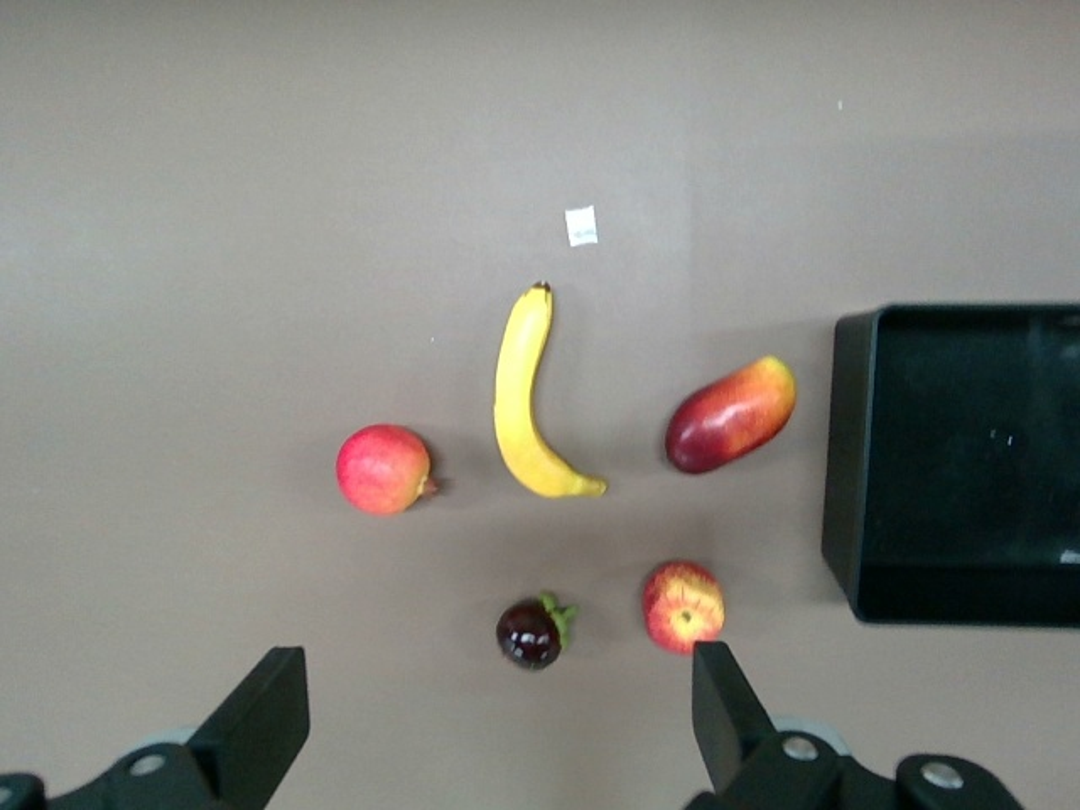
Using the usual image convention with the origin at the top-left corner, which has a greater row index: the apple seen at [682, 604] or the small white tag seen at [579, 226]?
The apple
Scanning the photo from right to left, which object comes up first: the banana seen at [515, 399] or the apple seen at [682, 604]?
The apple
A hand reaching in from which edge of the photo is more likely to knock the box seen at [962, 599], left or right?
Right
